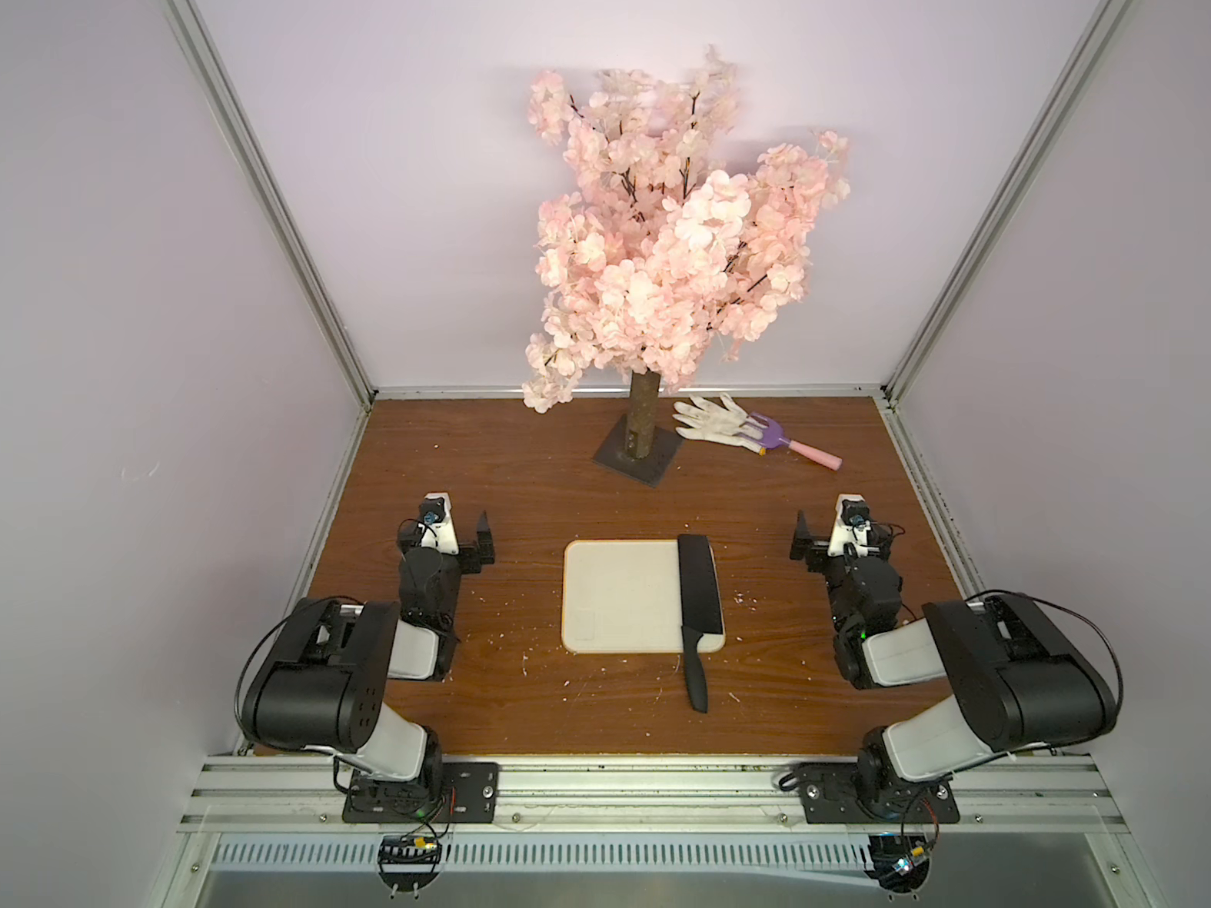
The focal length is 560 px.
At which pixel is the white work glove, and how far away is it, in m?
(697, 417), 1.187 m
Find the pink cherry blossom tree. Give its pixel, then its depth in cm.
(655, 256), 61.7 cm
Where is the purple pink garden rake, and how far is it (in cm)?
(773, 437), 113.6 cm
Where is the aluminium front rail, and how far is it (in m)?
(1036, 792), 0.753 m
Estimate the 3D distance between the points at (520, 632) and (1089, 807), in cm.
81.4
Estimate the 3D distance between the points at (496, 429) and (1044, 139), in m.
1.032
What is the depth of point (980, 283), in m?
1.002
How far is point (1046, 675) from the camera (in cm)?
45.9
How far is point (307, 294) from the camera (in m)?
1.038
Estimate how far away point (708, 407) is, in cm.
120.1
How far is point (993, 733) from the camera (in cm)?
45.6
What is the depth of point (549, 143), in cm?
72.3
